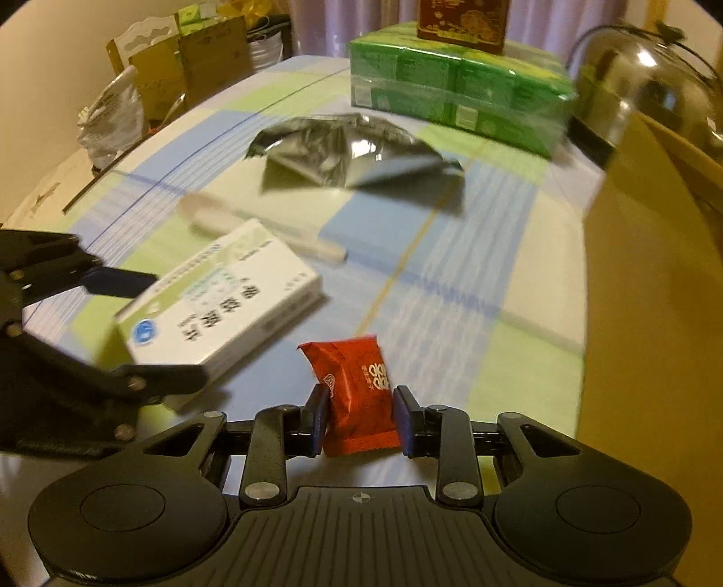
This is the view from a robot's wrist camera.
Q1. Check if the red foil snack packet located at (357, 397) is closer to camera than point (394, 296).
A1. yes

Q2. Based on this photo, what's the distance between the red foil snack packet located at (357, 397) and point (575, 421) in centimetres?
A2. about 14.4 cm

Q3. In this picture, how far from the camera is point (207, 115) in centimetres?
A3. about 39.9 cm

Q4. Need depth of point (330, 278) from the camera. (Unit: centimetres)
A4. about 23.3 cm

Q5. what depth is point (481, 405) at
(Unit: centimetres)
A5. about 18.1 cm

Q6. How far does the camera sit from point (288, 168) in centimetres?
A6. about 30.8 cm

